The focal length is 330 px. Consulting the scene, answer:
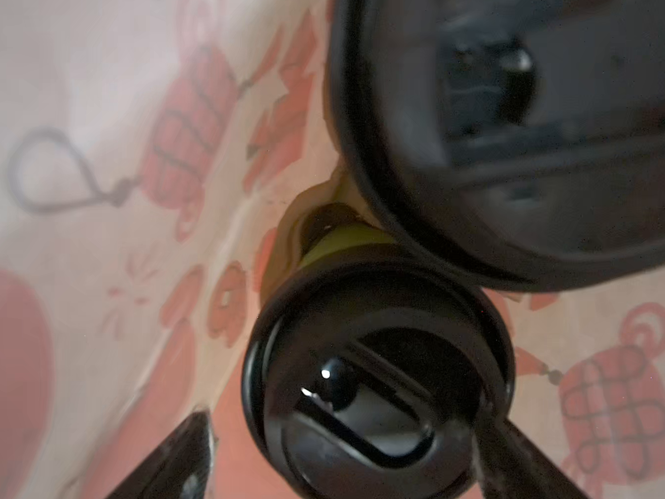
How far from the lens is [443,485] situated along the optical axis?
0.109 metres

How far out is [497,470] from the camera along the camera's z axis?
0.084 meters

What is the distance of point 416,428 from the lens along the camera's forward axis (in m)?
0.106

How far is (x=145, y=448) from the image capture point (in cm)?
21.2

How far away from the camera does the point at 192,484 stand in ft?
0.287

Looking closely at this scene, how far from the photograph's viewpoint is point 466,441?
106 mm

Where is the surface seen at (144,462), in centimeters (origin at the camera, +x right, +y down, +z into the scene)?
(-4.1, 4.4, 7.7)

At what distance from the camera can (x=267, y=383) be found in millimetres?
109

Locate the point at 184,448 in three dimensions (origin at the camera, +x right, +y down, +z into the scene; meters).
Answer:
(-0.035, 0.044, 0.084)

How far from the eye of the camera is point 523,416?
24.9cm

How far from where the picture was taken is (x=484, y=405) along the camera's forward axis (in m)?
0.100

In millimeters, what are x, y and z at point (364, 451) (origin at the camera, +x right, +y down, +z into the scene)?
(10, 59, 108)
